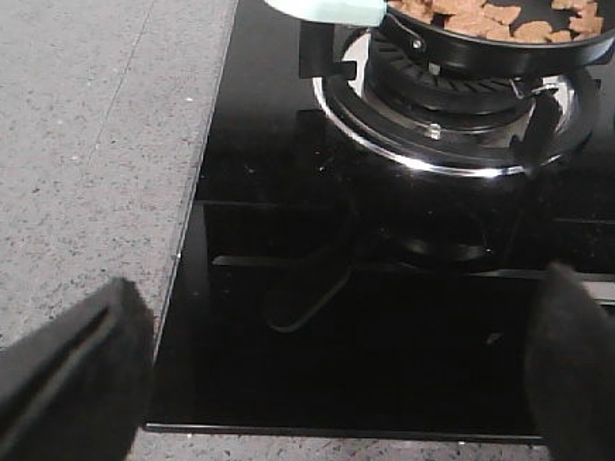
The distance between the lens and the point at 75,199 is 36.5 cm.
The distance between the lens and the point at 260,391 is 29.1 cm.
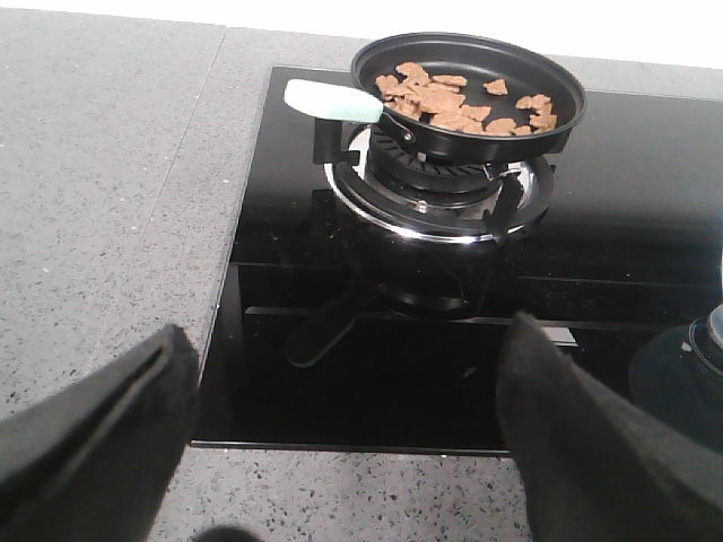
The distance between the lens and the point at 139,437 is 8.5 cm.
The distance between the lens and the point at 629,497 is 7.3 cm.
